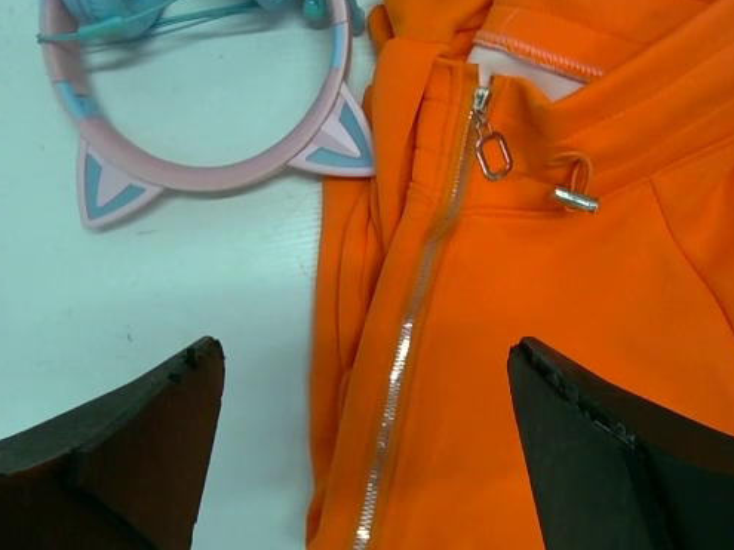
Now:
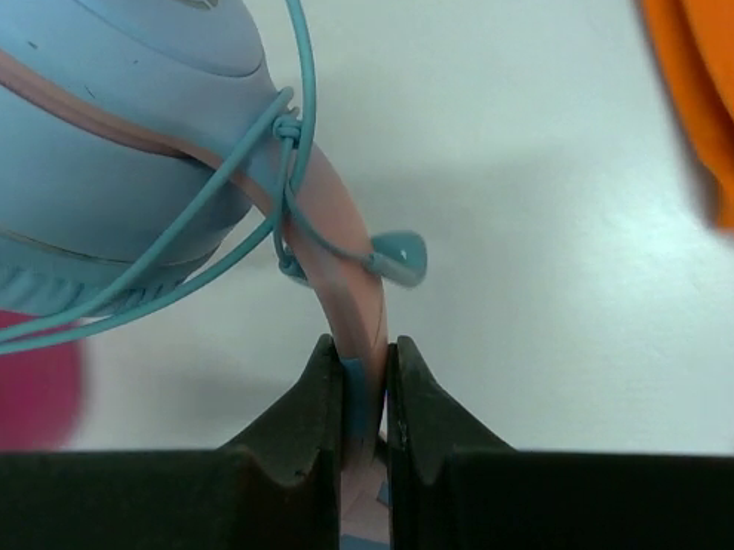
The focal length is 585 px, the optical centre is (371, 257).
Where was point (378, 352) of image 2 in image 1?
on the gripper
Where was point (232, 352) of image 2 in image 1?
out of view
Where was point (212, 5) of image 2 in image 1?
out of view
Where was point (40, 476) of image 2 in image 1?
on the gripper
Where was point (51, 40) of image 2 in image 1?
out of view
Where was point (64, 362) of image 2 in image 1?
out of view
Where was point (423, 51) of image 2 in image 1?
out of view
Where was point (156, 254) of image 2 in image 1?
moved
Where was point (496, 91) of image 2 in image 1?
out of view
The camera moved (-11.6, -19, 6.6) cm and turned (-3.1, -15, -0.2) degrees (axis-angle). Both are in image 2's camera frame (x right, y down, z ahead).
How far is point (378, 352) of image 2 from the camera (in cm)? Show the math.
Same point in image 1: it moves with the camera, so can't triangulate
Estimated depth ≈ 11.8 cm
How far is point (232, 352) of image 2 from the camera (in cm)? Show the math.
Same point in image 1: out of view, so can't triangulate
Estimated depth ≈ 34.4 cm
